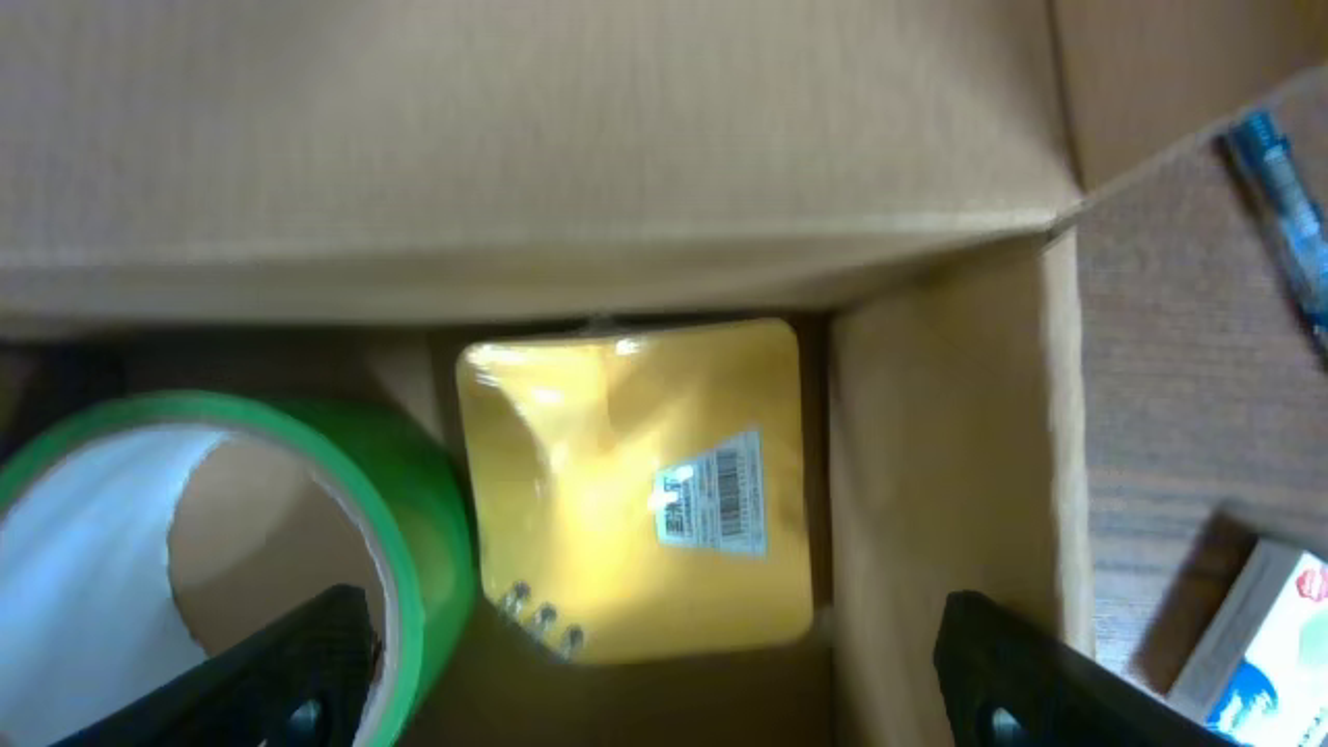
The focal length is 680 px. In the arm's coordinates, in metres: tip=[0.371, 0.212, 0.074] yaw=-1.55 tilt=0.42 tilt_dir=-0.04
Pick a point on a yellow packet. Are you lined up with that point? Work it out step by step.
Yellow packet: pixel (646, 509)
Where the gripper would land: (651, 520)
Error right in the picture ~ -0.002 m
Error up in the picture ~ 0.002 m
Picture right, in the arm's axes = (cos(yaw), sin(yaw)) = (cos(-1.55), sin(-1.55)) = (0.021, -1.000)
Picture up, in the arm's axes = (-sin(yaw), cos(yaw)) = (1.000, 0.021)
Move = error right * picture right + error up * picture up = -0.002 * (0.021, -1.000) + 0.002 * (1.000, 0.021) = (0.002, 0.002) m
New position = tip + move = (0.371, 0.212) + (0.002, 0.002) = (0.373, 0.214) m
Length of the move = sqrt(0.002**2 + 0.002**2) = 0.003 m
Lined up (within 0.02 m)? 0.003 < 0.02, so yes
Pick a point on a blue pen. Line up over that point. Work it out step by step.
Blue pen: pixel (1277, 177)
Where the gripper would land: (651, 520)
Error right in the picture ~ 0.163 m
Error up in the picture ~ 0.086 m
Picture right, in the arm's axes = (cos(yaw), sin(yaw)) = (cos(-1.55), sin(-1.55)) = (0.021, -1.000)
Picture up, in the arm's axes = (-sin(yaw), cos(yaw)) = (1.000, 0.021)
Move = error right * picture right + error up * picture up = 0.163 * (0.021, -1.000) + 0.086 * (1.000, 0.021) = (0.089, -0.161) m
New position = tip + move = (0.371, 0.212) + (0.089, -0.161) = (0.460, 0.051) m
Length of the move = sqrt(0.089**2 + (-0.161)**2) = 0.184 m
Already lined up (within 0.02 m)? 0.184 >= 0.02, so no
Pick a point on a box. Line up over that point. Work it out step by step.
Box: pixel (945, 478)
Where the gripper would land: (651, 520)
Error right in the picture ~ 0.048 m
Error up in the picture ~ 0.017 m
Picture right, in the arm's axes = (cos(yaw), sin(yaw)) = (cos(-1.55), sin(-1.55)) = (0.021, -1.000)
Picture up, in the arm's axes = (-sin(yaw), cos(yaw)) = (1.000, 0.021)
Move = error right * picture right + error up * picture up = 0.048 * (0.021, -1.000) + 0.017 * (1.000, 0.021) = (0.018, -0.048) m
New position = tip + move = (0.371, 0.212) + (0.018, -0.048) = (0.389, 0.164) m
Length of the move = sqrt(0.018**2 + (-0.048)**2) = 0.051 m
Already lined up (within 0.02 m)? 0.051 >= 0.02, so no
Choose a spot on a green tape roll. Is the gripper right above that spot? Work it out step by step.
Green tape roll: pixel (426, 542)
Where the gripper would land: (651, 520)
Error right in the picture ~ -0.047 m
Error up in the picture ~ -0.001 m
Picture right, in the arm's axes = (cos(yaw), sin(yaw)) = (cos(-1.55), sin(-1.55)) = (0.021, -1.000)
Picture up, in the arm's axes = (-sin(yaw), cos(yaw)) = (1.000, 0.021)
Move = error right * picture right + error up * picture up = -0.047 * (0.021, -1.000) + (-0.001) * (1.000, 0.021) = (-0.002, 0.047) m
New position = tip + move = (0.371, 0.212) + (-0.002, 0.047) = (0.369, 0.259) m
Length of the move = sqrt((-0.002)**2 + 0.047**2) = 0.047 m
Lined up (within 0.02 m)? 0.047 >= 0.02, so no
